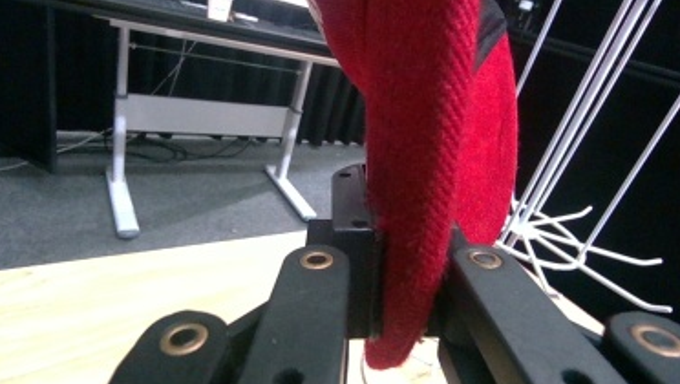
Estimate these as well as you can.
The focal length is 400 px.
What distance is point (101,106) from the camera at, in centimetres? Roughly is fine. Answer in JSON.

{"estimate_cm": 186}

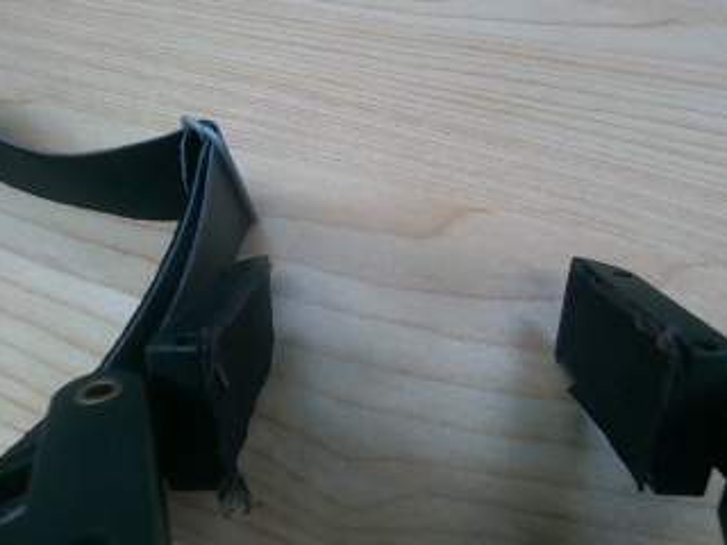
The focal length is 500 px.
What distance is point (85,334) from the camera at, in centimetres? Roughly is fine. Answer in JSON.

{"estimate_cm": 11}

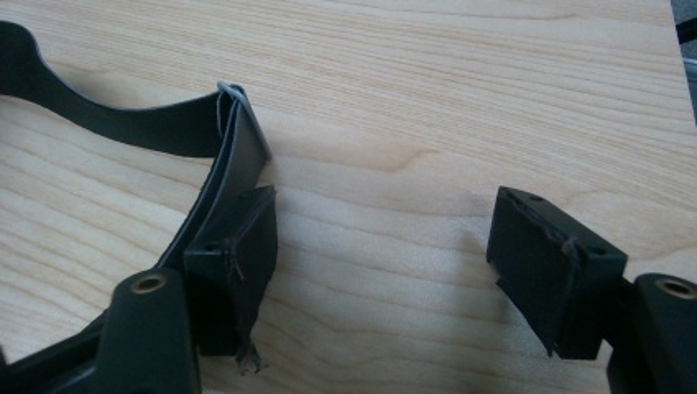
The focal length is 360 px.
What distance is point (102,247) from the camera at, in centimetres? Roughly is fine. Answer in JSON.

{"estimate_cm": 11}

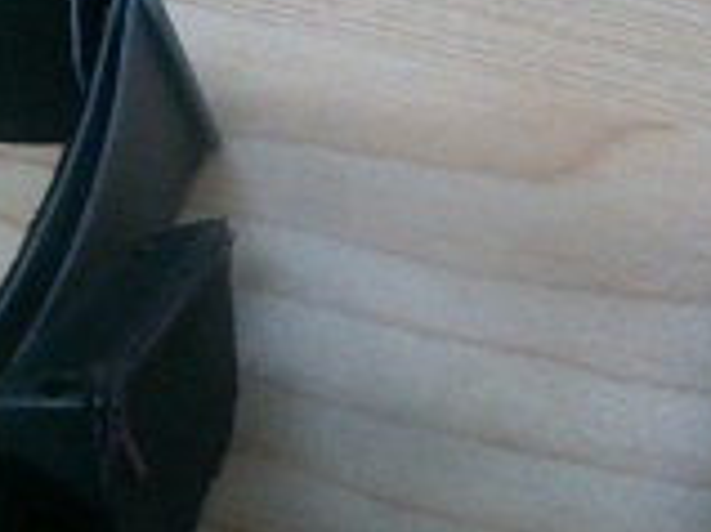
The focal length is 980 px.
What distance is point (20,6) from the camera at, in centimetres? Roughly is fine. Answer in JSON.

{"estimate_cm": 10}

